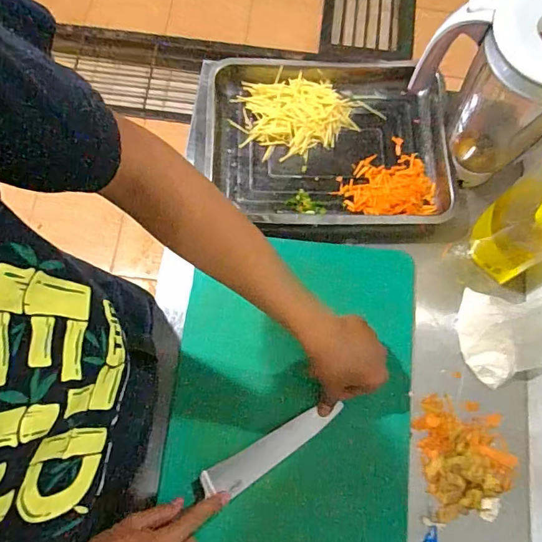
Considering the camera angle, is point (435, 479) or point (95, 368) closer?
point (95, 368)

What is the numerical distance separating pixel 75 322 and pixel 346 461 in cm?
37.6

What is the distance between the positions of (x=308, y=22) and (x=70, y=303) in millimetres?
1698

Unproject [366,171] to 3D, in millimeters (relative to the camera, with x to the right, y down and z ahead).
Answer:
(139, -144, 663)

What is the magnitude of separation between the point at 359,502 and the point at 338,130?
50.9 cm

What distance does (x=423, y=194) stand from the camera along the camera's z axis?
0.637 meters

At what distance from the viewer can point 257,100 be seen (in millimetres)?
681

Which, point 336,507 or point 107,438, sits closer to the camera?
point 107,438

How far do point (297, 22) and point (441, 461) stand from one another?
1.647 metres

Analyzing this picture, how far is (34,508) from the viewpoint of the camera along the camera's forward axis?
0.325 m

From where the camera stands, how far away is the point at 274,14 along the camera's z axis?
171.0 centimetres

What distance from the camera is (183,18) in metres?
1.806

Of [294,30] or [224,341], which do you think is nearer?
[224,341]

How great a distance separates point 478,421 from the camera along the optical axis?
559mm

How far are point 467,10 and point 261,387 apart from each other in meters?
0.482

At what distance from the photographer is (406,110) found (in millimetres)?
686

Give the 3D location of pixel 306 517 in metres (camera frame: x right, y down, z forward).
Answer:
(0.042, 0.293, 0.527)

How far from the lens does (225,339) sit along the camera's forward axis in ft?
1.904

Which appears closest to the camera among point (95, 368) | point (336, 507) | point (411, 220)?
point (95, 368)

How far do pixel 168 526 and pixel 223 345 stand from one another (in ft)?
0.691

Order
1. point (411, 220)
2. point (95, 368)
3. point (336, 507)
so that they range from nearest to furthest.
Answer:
point (95, 368)
point (336, 507)
point (411, 220)

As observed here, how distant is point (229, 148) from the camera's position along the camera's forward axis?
0.664 m

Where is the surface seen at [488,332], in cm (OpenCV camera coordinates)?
(27.2, 7.8, 56.0)
